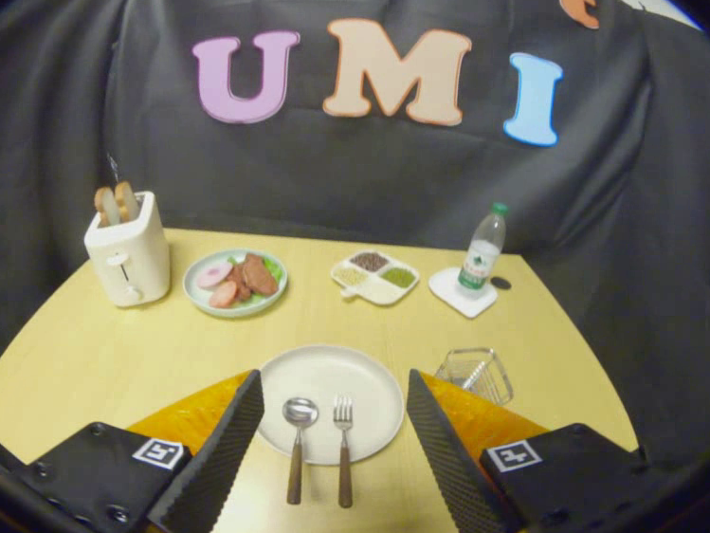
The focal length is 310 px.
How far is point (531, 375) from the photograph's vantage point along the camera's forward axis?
0.451m

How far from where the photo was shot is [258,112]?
66.8 cm

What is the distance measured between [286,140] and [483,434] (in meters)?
0.800

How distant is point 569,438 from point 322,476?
0.319 m

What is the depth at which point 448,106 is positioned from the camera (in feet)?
2.198

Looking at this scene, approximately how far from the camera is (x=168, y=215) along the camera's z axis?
825 millimetres

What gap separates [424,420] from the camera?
0.378 ft

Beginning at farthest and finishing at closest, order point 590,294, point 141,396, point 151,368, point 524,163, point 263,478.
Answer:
1. point 590,294
2. point 524,163
3. point 151,368
4. point 141,396
5. point 263,478

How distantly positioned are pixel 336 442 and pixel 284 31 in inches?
36.87

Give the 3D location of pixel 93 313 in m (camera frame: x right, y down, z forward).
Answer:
(-0.487, 0.105, 0.421)

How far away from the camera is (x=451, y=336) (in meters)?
0.537

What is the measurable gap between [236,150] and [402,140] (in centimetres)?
43.5

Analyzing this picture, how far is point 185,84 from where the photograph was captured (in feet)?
1.950

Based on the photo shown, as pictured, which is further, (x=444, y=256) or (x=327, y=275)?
(x=444, y=256)

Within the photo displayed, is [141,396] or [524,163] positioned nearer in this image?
[141,396]

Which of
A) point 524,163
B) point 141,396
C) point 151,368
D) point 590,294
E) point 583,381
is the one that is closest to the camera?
point 141,396

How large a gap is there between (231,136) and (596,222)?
3.854 feet

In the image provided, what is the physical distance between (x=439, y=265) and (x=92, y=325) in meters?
0.797

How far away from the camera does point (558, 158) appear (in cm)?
73.9

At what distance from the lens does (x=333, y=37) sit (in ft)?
1.811

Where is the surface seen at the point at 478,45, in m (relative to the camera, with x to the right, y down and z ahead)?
(0.326, -0.654, 0.559)

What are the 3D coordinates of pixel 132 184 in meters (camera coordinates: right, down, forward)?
(-0.689, -0.288, 0.751)

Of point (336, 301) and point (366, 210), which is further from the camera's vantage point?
point (366, 210)
